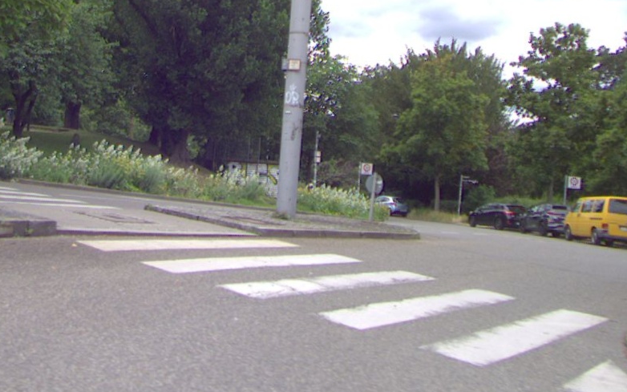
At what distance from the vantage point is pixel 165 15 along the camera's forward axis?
31.4 meters

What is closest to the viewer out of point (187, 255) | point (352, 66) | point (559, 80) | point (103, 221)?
point (187, 255)

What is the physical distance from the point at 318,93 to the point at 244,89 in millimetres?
16488

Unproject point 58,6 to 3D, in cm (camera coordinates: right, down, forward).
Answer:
(-701, -501, 2070)

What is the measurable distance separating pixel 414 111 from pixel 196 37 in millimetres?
25318

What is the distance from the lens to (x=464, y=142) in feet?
193

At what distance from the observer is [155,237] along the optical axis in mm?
9986

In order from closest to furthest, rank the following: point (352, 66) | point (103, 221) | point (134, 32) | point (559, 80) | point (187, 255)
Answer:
point (187, 255) < point (103, 221) < point (134, 32) < point (559, 80) < point (352, 66)

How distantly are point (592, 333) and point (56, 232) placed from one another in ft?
18.3

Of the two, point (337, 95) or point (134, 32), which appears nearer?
point (134, 32)

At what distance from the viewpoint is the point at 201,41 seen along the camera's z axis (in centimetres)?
3438

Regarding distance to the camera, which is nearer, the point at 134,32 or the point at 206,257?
the point at 206,257

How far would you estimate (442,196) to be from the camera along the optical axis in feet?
213

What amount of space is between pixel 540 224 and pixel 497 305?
104 feet

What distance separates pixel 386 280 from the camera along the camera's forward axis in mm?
9876

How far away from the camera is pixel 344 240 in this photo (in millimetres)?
14040

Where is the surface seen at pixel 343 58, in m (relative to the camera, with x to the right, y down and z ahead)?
(1.86, -8.63, 51.98)

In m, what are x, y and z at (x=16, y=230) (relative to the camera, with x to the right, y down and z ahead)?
(-3.12, 0.37, 8.04)

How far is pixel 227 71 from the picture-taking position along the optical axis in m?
32.4

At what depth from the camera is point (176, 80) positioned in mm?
34411

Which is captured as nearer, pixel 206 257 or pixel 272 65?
pixel 206 257

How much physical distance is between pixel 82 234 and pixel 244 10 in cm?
2527

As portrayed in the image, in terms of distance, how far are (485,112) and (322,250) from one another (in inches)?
2103
